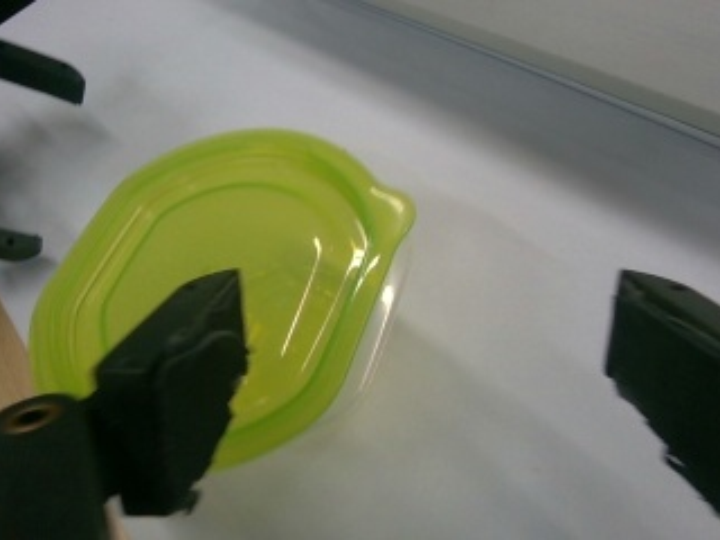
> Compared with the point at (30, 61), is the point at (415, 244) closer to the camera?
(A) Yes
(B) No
(A)
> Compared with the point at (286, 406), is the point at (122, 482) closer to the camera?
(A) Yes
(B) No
(A)
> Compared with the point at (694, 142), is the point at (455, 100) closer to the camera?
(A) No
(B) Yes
(A)
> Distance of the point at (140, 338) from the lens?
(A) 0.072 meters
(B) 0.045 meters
(A)
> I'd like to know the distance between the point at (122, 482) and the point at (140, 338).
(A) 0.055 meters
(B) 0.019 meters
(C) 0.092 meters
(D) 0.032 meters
(B)
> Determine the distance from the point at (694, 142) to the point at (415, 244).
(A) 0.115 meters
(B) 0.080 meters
(A)
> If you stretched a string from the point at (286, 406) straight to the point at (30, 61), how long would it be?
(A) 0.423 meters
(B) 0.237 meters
(B)
